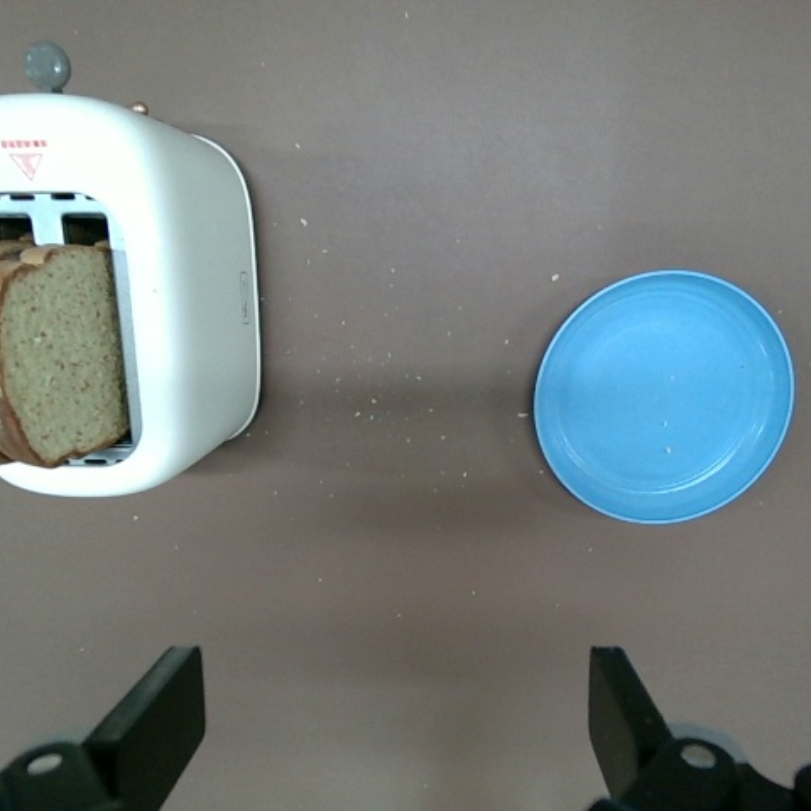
If the toaster is the target, which direction of camera turn would correct the aim, left or right?
Answer: left
If this image were spun half a turn, would the gripper appear right of the toaster?
Answer: no
